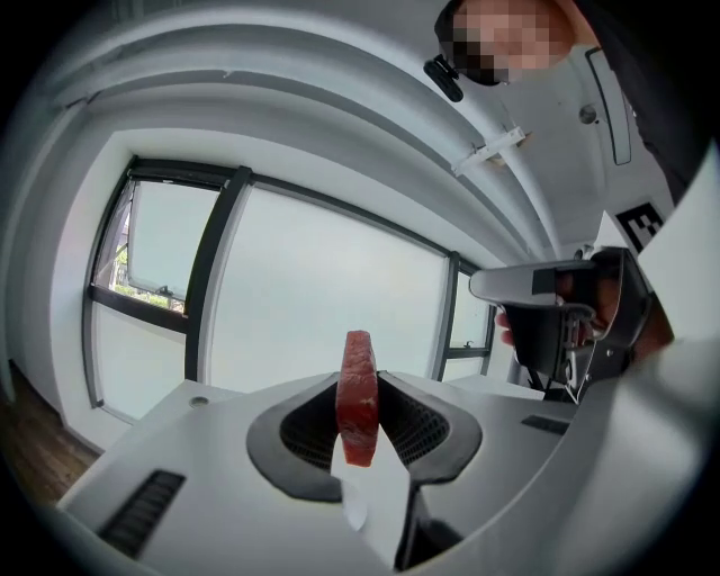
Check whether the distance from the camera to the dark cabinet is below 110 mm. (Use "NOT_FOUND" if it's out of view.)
NOT_FOUND
At which pixel can you see the meat, and how far away, in mm? (Use "NOT_FOUND" if it's out of view.)
<358, 408>, 70 mm
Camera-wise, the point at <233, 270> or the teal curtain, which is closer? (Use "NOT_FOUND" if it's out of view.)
NOT_FOUND
Tell me the distance from the viewpoint to the point at <437, 206>.
823 mm.
Determine whether the point at <255, 326> or the point at <321, 354> is closer to the camera.
The point at <255, 326>.
